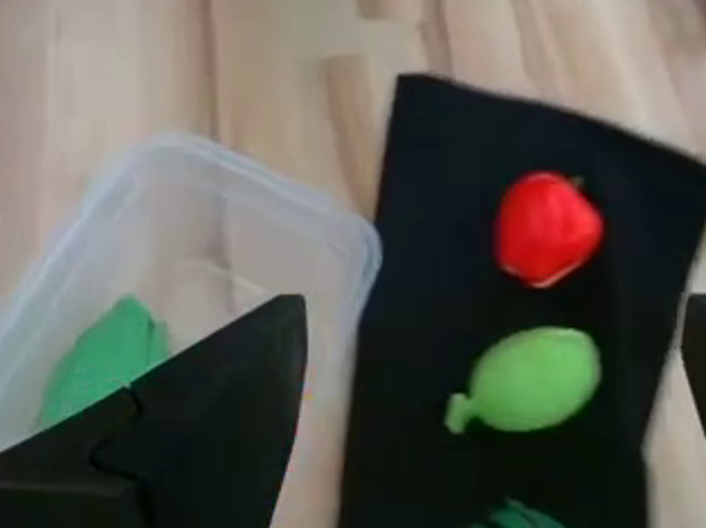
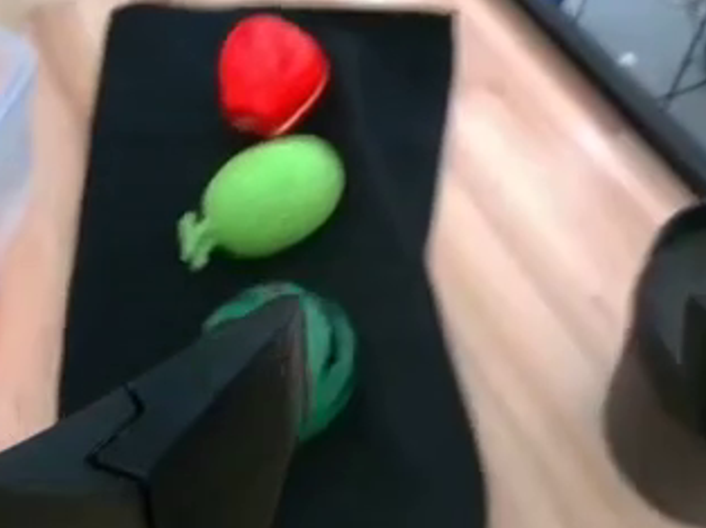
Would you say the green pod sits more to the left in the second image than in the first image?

Yes.

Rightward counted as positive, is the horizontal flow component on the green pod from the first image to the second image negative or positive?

Negative.

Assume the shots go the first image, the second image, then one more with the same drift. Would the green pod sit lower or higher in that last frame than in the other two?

Higher.

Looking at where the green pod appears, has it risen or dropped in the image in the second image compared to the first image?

Risen.

